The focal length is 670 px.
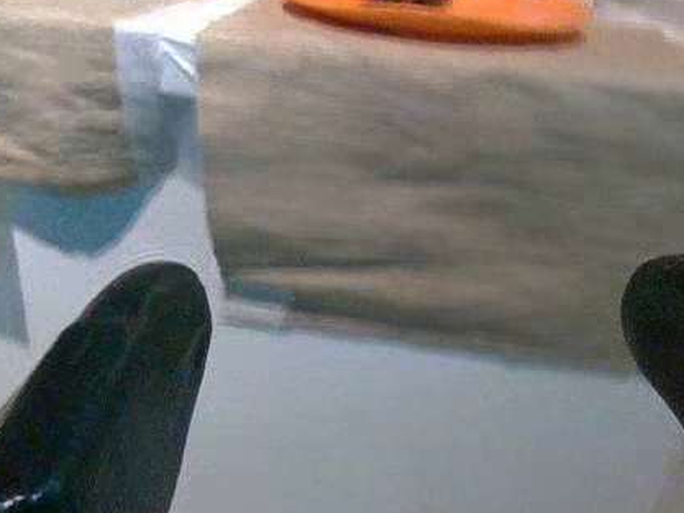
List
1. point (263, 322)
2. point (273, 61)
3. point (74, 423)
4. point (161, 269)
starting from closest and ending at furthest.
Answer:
point (74, 423)
point (161, 269)
point (273, 61)
point (263, 322)

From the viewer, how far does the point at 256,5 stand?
0.465 metres

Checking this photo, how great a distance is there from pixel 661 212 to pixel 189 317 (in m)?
0.333

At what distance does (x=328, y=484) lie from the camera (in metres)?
0.517

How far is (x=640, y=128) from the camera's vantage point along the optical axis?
0.336 meters

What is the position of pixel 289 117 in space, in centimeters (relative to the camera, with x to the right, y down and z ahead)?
(-2.8, -7.5, 35.6)

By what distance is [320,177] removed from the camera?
1.217 feet

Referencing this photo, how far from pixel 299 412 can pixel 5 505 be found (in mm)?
436

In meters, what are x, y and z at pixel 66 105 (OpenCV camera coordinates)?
(-0.151, -0.083, 0.370)

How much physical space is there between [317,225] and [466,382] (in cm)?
15.7

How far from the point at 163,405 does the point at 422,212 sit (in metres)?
0.307

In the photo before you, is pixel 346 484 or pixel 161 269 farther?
pixel 346 484

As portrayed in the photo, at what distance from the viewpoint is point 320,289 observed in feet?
1.356

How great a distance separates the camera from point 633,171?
348mm

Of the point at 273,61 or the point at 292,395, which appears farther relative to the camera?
the point at 292,395

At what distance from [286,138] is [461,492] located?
0.305 meters

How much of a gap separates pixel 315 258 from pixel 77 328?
323 millimetres

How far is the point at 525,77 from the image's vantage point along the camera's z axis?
334mm

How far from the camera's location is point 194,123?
1.259 ft

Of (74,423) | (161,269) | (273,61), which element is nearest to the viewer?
(74,423)

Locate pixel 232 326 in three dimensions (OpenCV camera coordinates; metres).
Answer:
(-0.074, 0.047, 0.456)

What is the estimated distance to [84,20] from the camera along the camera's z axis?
36.7cm

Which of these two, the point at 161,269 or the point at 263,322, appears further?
the point at 263,322
